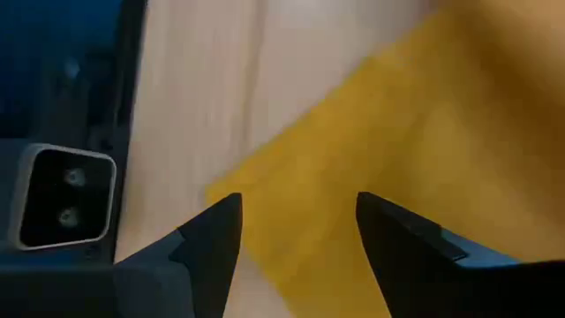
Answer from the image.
Operator: Does the gap between the lens and the surface at (404, 281) exceed 10 centimetres? (yes/no)
Robot: No.
Operator: Depth estimate for the surface at (212, 278), please. A rough figure will do. Say it as you would aloud.
Robot: Seven centimetres.
Operator: Camera distance of the surface at (331, 266)? A rough figure will do. Say it as you would aloud.
Robot: Thirteen centimetres.
Operator: I want to know how far the surface at (433, 104) is from the camera. A rough figure will do. Say it as you would aloud.
Robot: Thirteen centimetres.
